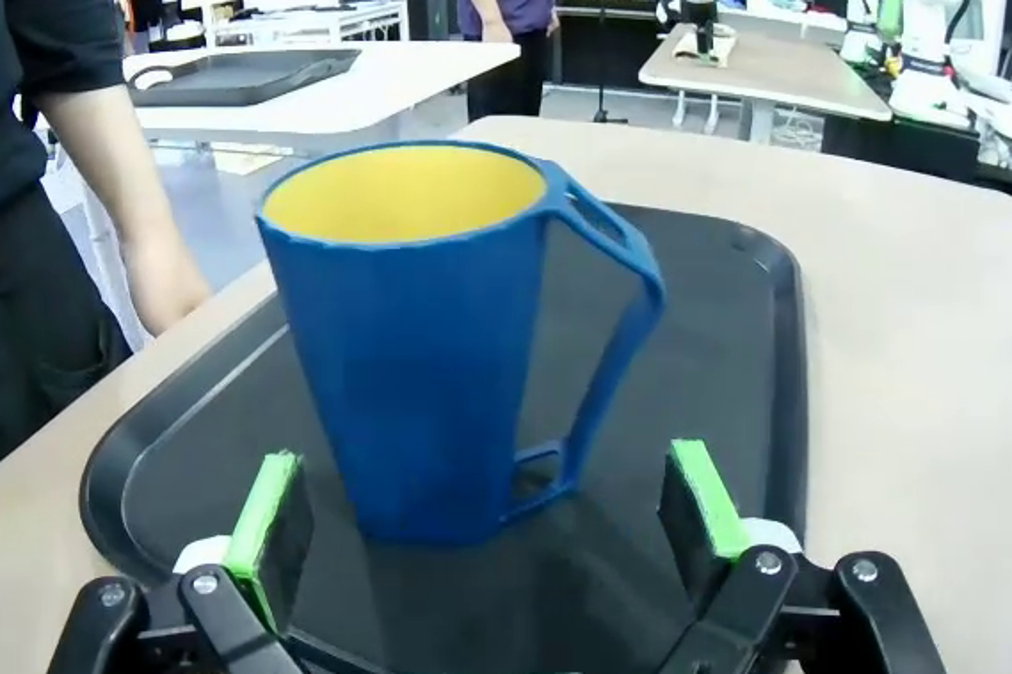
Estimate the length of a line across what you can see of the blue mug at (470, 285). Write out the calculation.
Actual size ≈ 13.2 cm
Edges: (422, 141), (543, 505)
Apparent size = sqrt((543 - 422)^2 + (505 - 141)^2) = 384 px
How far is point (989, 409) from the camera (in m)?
0.244
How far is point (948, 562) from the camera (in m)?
0.178
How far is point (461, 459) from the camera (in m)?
0.181
